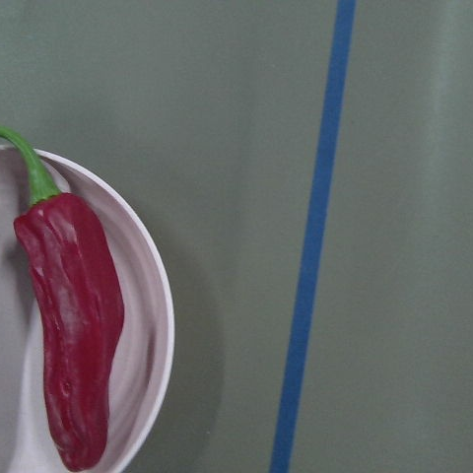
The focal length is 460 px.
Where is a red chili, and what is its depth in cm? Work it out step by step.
Location: (62, 236)
Opposite edges: (33, 149), (106, 444)
Apparent size = √((106 - 33)² + (444 - 149)²) = 304 px
Real size ≈ 15.3 cm
Distance from the camera = focal length × real size / apparent size = 460 × 15.3 / 304 = 23.2 cm
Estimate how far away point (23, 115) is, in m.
0.267
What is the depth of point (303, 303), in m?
0.249
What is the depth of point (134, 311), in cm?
24.4
